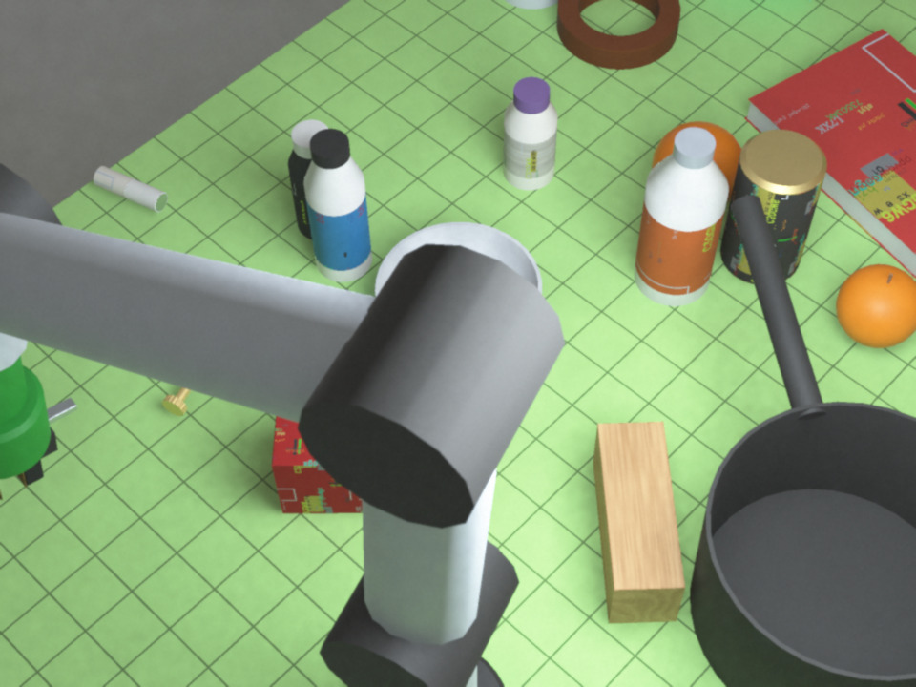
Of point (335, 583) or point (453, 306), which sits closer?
point (453, 306)

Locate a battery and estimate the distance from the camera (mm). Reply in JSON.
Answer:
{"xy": [130, 189], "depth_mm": 1242}

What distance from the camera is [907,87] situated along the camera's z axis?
1288 mm

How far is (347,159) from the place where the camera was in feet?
3.629

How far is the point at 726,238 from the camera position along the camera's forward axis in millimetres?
1182

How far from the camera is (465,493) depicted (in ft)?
1.915

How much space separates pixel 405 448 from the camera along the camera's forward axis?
57.8 centimetres

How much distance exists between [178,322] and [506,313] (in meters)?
0.161

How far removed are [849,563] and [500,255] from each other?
36.5cm

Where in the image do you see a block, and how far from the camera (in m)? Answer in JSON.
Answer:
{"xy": [637, 523], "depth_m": 1.010}

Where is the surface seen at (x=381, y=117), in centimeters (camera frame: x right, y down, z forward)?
(-6.9, -20.3, 130.9)

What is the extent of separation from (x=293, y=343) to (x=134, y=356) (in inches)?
4.16

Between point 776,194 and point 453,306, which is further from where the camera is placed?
point 776,194

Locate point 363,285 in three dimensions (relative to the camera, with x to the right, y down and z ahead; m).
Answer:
(-0.078, -0.048, 1.201)

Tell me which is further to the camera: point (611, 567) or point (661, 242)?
point (661, 242)

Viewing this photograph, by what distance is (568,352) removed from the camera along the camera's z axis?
116.0cm

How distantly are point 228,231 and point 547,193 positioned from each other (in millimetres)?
274

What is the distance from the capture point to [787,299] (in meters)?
1.028

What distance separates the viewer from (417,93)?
132.6cm
